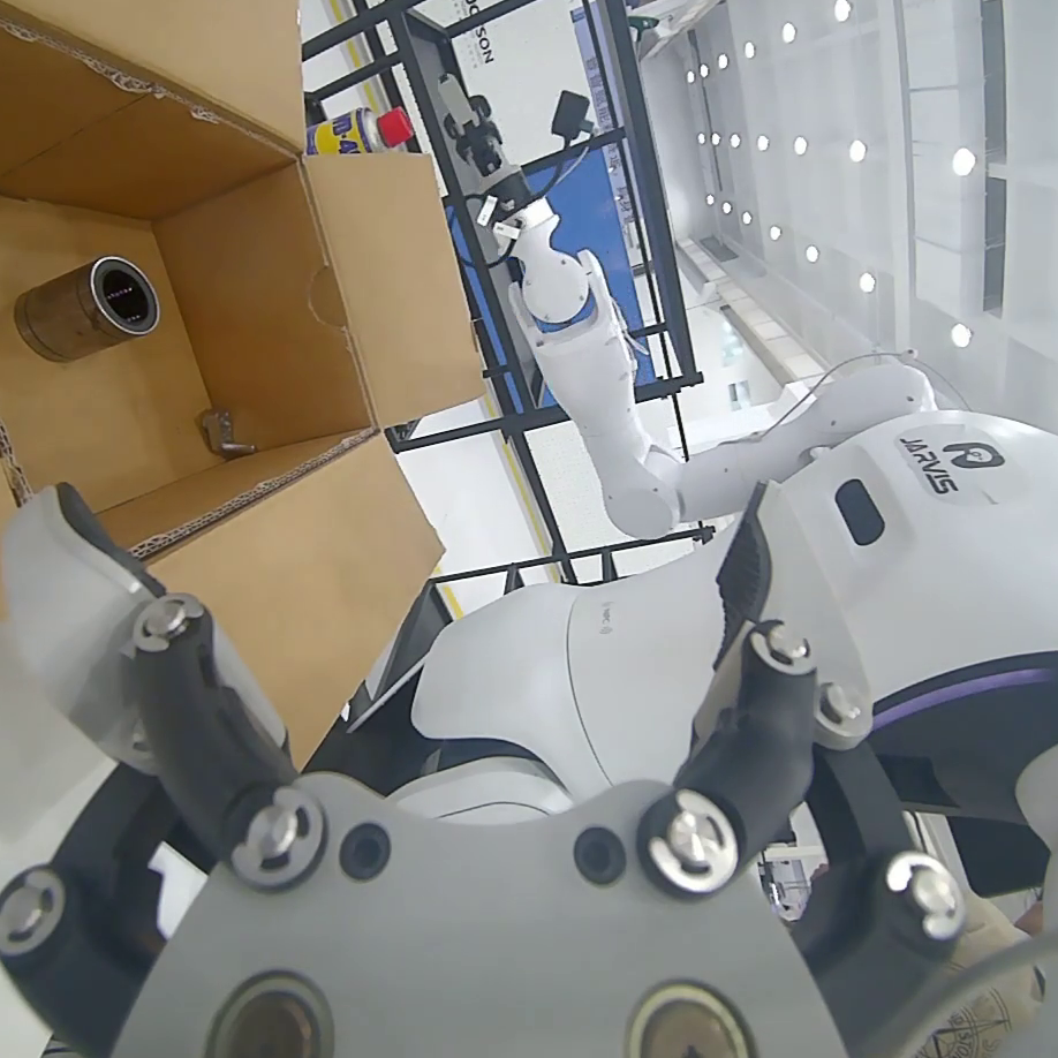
1. So how long's the metal cylinder near (90, 303) in mm?
86
2. Is the metal cylinder near (90, 303) small enough across to fit a 100 mm opening? True or false?
True.
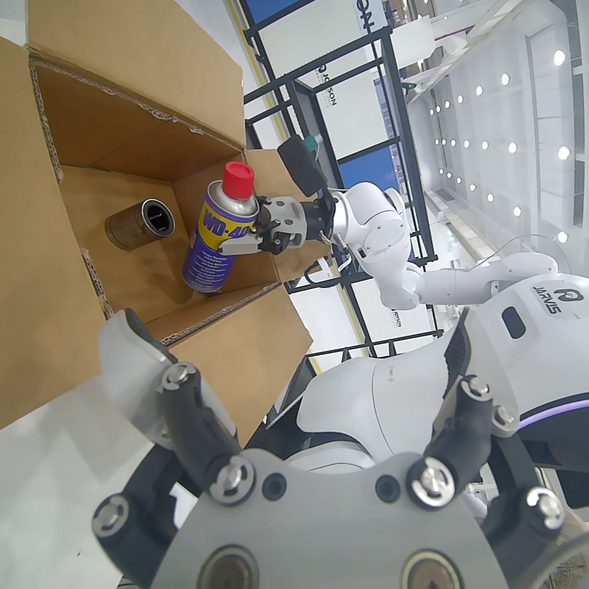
3. So how long's the brown cylinder near (139, 222) in mm?
86
4. Is the brown cylinder near (139, 222) small enough across to fit a 80 mm opening? True or false?
True.
